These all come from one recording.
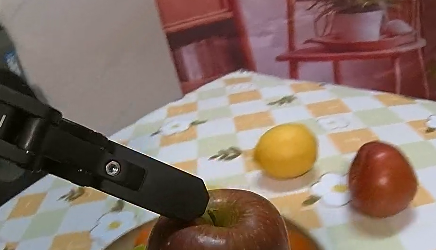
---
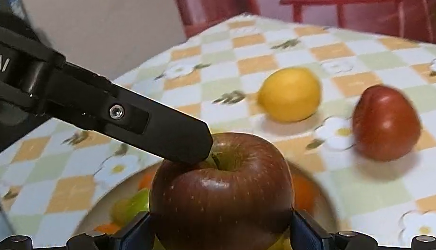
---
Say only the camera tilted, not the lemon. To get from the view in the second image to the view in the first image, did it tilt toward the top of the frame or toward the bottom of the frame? toward the top of the frame
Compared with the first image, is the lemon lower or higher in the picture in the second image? higher
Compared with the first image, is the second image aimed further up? no
